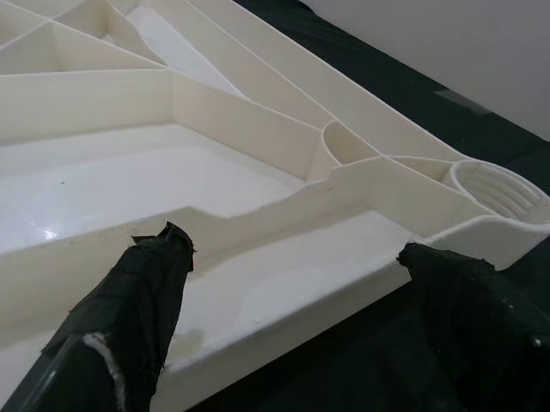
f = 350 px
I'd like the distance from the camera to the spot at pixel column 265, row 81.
~0.260 m
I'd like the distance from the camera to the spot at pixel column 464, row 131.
~0.327 m
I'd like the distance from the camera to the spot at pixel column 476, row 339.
~0.071 m
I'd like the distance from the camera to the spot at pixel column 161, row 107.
~0.219 m
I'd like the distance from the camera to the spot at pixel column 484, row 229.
~0.143 m
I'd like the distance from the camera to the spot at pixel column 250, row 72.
~0.269 m
